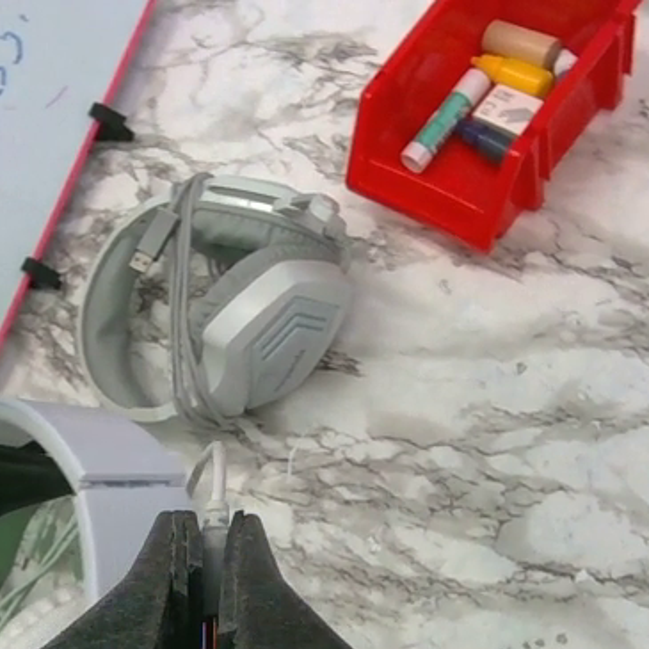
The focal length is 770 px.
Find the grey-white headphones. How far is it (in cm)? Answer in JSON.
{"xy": [265, 230], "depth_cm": 48.7}
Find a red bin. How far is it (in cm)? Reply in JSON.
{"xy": [443, 43], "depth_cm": 53.0}
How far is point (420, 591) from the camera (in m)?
0.467
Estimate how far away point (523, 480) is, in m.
0.465
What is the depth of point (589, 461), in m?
0.456
